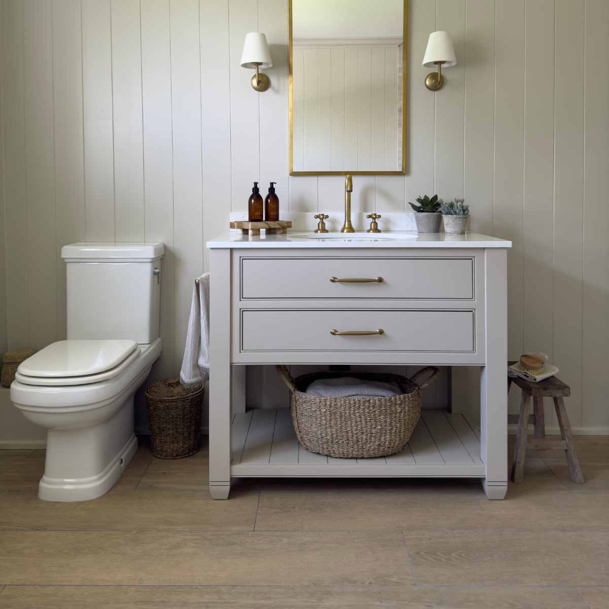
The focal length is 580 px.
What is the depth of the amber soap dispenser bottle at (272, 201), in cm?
232.8
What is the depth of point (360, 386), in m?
2.12
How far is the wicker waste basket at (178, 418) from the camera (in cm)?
229.9
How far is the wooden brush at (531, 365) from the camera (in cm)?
212.7
